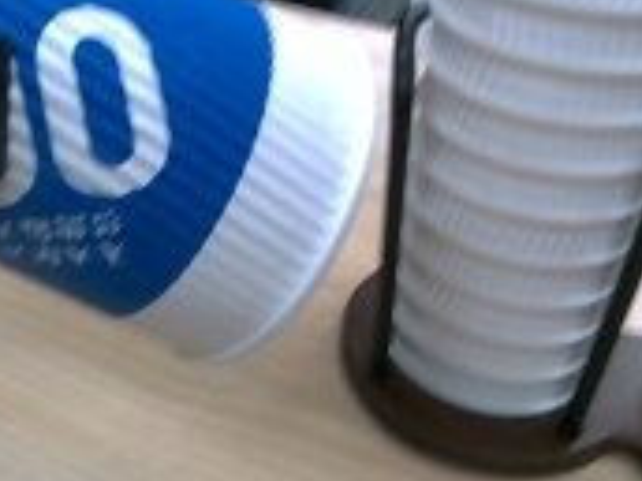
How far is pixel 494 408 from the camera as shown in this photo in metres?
0.279

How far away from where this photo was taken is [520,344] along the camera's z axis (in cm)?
26.0

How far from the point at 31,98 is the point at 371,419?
0.195 m

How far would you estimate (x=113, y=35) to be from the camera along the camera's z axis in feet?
0.424

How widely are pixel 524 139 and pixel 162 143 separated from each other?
0.120 metres

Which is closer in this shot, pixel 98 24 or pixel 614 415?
pixel 98 24

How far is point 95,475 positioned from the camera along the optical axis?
260 mm

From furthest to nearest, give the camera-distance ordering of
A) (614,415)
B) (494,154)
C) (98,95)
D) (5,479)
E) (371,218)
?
1. (371,218)
2. (614,415)
3. (5,479)
4. (494,154)
5. (98,95)

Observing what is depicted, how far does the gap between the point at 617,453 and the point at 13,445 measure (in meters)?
0.202

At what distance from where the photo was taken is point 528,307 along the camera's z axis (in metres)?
0.251

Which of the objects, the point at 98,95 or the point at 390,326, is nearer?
the point at 98,95

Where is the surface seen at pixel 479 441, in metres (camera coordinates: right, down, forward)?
(0.051, 0.065, 0.271)

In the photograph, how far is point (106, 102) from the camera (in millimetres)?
128

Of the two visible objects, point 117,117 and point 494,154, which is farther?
point 494,154

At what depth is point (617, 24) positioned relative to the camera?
19.9cm

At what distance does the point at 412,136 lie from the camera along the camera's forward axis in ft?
0.836

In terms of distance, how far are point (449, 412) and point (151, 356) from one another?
11.0 cm

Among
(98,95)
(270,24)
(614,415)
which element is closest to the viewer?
(98,95)

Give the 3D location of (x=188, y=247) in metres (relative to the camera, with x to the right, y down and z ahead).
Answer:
(-0.023, 0.001, 0.142)

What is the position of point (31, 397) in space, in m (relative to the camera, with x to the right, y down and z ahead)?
(-0.102, 0.055, 0.283)

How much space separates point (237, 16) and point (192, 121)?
25 millimetres

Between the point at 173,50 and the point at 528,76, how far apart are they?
11.0cm

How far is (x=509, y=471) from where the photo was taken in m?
0.271
